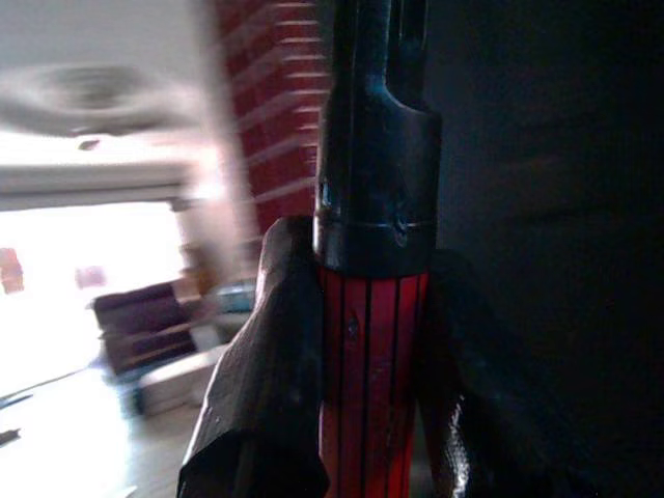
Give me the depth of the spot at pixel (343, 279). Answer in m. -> Close to 0.071 m.
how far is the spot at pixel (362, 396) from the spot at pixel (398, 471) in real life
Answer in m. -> Close to 0.020 m.
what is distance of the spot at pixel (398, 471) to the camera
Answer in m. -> About 0.084 m from the camera.
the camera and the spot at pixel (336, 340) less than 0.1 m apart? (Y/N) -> Y
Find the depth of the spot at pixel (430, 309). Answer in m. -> Around 0.076 m.
